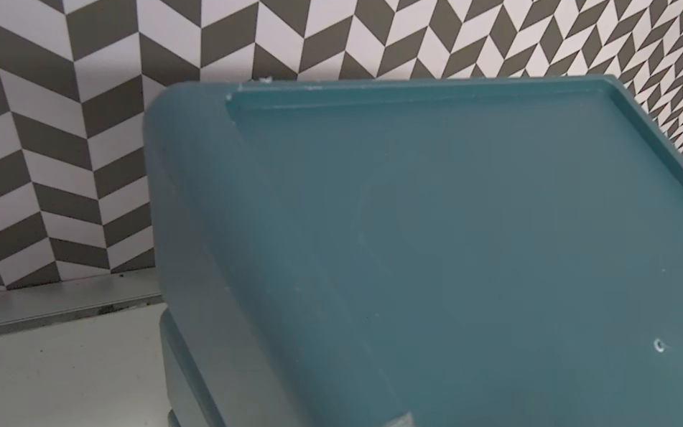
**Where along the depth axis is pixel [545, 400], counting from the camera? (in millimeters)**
Around 101 mm.

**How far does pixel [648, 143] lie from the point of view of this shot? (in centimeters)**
That's 19.1 cm.

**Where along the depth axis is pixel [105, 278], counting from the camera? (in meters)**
I'd estimate 0.360 m.

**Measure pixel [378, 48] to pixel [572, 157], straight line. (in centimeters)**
My estimate is 18.0 cm.

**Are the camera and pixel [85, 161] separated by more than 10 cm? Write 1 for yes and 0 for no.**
1

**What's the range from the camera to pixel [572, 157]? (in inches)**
6.5 in.

